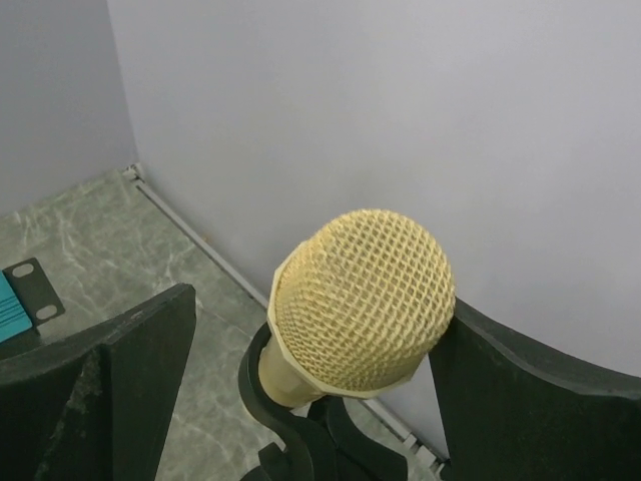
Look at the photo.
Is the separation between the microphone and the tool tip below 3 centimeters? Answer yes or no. No.
